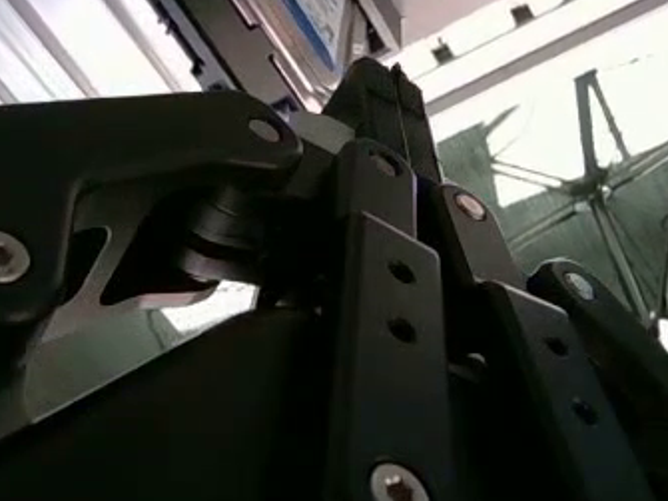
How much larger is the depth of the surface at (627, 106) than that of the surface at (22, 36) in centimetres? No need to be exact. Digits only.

91

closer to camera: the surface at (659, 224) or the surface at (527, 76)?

surface at (527, 76)

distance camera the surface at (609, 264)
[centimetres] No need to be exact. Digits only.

146

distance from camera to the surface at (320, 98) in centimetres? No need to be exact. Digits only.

22

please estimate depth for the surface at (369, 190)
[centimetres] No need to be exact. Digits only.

11

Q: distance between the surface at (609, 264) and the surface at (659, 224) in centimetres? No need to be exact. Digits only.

11

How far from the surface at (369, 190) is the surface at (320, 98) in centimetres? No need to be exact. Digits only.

11

